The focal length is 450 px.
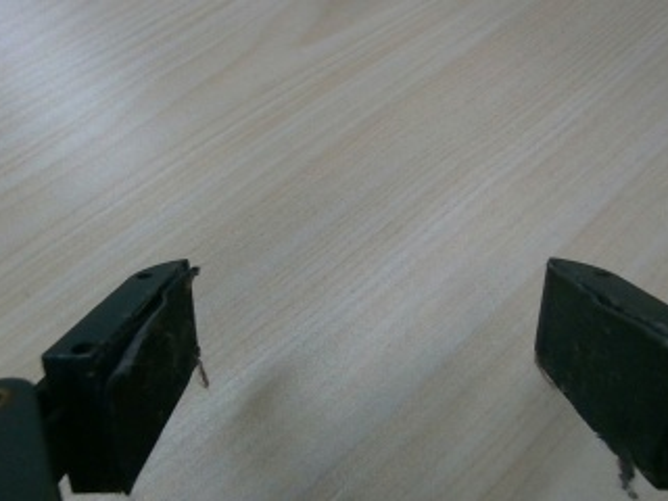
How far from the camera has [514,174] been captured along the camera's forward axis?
0.502 feet

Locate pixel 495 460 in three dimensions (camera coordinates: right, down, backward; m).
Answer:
(0.040, 0.052, -0.111)

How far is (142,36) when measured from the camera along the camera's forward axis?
0.677 feet

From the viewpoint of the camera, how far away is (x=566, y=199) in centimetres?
14.7

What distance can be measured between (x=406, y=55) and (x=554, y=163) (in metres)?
0.07

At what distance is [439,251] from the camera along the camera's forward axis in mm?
141

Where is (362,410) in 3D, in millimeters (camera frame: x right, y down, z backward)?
(7, 42, -120)

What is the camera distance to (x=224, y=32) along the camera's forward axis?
20.3 cm

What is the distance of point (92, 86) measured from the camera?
19.2 cm

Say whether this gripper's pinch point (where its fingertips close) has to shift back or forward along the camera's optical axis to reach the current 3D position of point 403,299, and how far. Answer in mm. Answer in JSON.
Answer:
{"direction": "forward", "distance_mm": 20}

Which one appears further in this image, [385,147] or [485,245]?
[385,147]

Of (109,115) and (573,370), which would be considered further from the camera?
(109,115)

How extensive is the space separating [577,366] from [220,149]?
5.34 inches

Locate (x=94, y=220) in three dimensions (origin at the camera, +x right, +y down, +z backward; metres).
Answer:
(-0.083, -0.011, -0.157)

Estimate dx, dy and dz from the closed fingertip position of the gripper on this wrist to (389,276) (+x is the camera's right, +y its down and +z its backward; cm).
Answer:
(0.8, 0.0, -2.4)

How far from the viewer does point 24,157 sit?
6.89 inches

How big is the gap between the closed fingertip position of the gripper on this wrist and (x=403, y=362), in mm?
28

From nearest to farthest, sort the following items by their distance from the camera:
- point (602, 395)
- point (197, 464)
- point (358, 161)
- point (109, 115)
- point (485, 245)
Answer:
point (602, 395)
point (197, 464)
point (485, 245)
point (358, 161)
point (109, 115)

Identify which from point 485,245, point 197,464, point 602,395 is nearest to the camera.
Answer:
point 602,395

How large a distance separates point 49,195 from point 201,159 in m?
0.06

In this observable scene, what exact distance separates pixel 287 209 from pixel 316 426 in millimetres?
70

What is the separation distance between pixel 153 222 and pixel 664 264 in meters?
0.16

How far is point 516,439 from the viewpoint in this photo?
0.371 feet

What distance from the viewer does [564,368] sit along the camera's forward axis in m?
0.09

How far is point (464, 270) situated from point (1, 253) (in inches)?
6.08

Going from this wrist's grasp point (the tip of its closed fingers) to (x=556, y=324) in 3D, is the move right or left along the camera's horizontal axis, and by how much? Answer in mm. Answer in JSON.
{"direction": "right", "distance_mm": 35}

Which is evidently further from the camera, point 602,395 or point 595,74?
point 595,74
